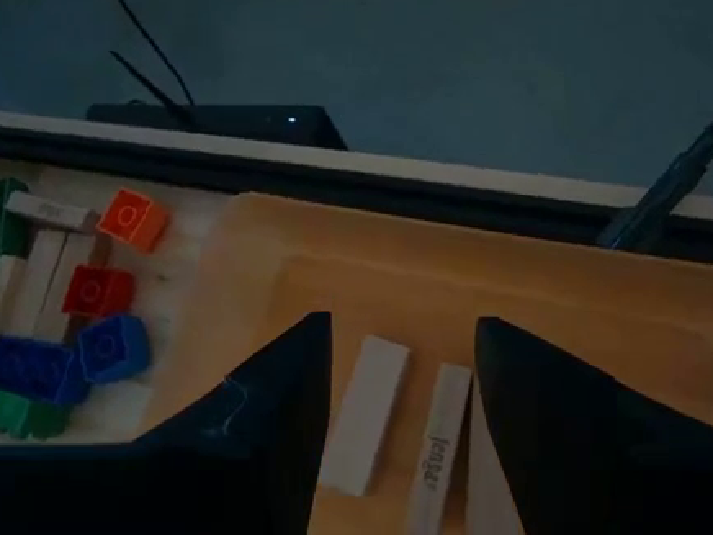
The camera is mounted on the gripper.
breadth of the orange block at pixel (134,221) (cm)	4.0
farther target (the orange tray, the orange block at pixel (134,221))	orange block
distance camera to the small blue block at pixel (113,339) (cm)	31.6
